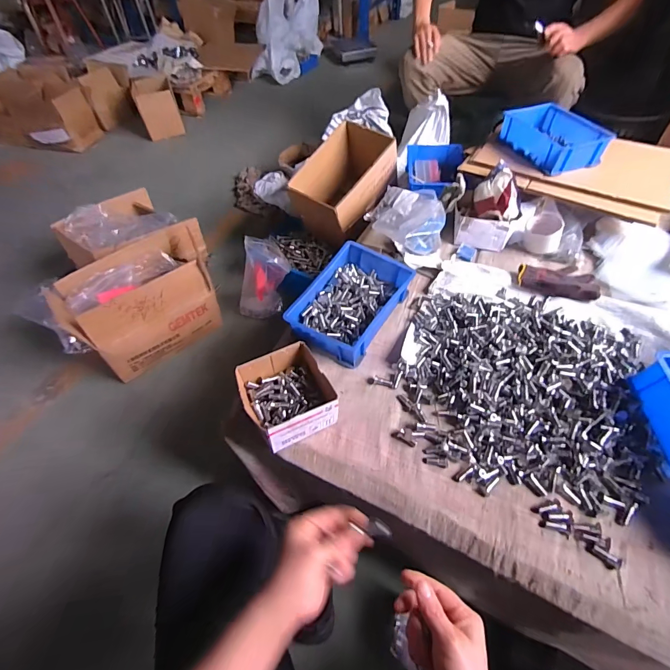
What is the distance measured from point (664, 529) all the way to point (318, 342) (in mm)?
628

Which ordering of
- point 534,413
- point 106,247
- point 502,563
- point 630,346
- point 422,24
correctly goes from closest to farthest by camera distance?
point 502,563 < point 534,413 < point 630,346 < point 106,247 < point 422,24

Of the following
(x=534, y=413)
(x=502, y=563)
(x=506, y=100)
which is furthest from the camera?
(x=506, y=100)

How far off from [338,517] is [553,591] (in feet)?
1.163

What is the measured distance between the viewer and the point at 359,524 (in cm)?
41.9

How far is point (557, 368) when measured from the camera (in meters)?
0.680

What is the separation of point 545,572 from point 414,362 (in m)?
0.388

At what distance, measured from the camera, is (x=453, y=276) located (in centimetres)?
89.3

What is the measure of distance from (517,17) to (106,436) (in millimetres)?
2130

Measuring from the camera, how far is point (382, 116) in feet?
4.854

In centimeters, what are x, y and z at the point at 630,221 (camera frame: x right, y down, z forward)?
(73.7, -28.2, 93.2)

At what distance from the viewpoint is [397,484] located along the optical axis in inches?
23.82

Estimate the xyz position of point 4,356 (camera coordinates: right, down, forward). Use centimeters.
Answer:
(-106.2, 6.8, 120.2)

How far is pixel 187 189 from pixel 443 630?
2.028 metres

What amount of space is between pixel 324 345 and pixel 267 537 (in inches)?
14.51

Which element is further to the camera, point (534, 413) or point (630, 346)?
point (630, 346)

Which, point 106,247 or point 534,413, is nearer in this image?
point 534,413

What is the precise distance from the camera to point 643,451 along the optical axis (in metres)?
0.594

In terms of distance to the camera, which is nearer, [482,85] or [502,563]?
[502,563]

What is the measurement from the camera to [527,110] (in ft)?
3.778

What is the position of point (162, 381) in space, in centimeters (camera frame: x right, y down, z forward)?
(-53.8, 14.4, 116.9)

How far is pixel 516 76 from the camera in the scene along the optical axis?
1.513 m

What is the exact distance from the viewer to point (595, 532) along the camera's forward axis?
0.546m
